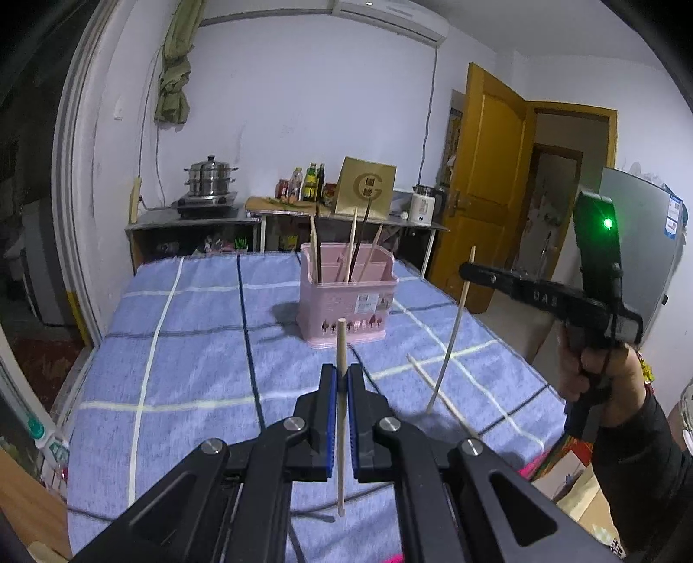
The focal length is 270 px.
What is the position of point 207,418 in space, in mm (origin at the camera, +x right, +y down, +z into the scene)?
(-163, 138, 267)

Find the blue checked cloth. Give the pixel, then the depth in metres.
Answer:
(182, 347), 0.359 metres

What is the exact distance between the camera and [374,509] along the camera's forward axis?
0.673 ft

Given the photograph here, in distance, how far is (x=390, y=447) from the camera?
0.07 m

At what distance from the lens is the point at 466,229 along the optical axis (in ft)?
5.52

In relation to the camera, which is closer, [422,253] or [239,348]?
[239,348]

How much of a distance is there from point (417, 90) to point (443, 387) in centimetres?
202.4

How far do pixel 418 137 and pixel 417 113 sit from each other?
0.20 metres

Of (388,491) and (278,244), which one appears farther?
(278,244)

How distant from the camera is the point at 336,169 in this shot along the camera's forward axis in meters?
1.63

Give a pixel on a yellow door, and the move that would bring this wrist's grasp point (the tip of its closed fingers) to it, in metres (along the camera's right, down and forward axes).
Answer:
[485, 173], offset (0.991, -0.937, 1.380)

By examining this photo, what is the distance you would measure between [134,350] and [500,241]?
2.31 meters

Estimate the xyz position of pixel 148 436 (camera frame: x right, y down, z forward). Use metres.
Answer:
(-0.227, 0.155, 0.218)

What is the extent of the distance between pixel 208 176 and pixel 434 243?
1456mm

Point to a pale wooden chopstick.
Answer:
(341, 416)

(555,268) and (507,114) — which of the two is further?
(555,268)

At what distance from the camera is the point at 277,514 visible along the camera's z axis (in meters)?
0.05

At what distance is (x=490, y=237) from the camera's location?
180.9 cm

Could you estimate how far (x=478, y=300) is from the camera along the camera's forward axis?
2.13 metres

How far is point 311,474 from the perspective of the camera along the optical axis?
6.9cm
